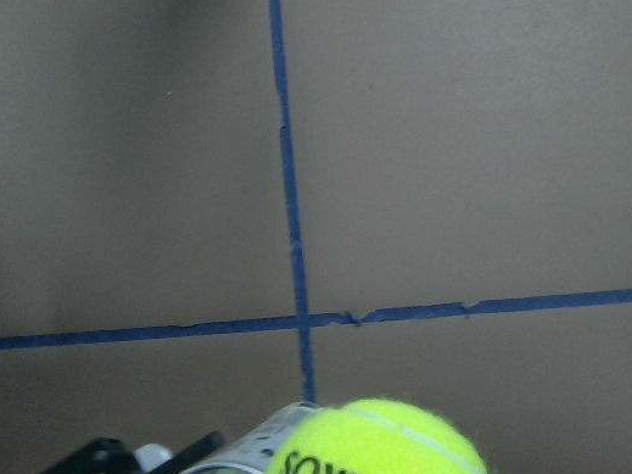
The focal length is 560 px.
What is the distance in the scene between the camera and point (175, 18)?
49.6 centimetres

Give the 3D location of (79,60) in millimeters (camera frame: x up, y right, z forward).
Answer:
(156, -208, 504)

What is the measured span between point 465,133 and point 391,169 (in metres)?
0.065

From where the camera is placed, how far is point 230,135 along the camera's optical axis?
1.558 feet

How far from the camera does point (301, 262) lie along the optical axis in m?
0.453

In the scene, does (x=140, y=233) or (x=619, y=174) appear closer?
(x=619, y=174)

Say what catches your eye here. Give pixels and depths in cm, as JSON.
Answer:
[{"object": "yellow-green tennis ball", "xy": [379, 473], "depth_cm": 14.3}]

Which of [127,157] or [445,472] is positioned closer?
[445,472]

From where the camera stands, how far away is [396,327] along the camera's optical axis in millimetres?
435

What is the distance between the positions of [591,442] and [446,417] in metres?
0.105

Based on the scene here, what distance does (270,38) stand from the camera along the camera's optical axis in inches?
18.94

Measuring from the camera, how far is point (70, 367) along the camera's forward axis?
0.469m

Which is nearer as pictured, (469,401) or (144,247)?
(469,401)

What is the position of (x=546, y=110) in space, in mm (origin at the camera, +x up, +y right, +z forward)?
(100, 181, 441)

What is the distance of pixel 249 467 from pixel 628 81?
39.7cm

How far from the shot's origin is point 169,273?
46.7 centimetres

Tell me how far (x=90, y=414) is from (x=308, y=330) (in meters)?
0.192

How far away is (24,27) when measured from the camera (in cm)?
51.6
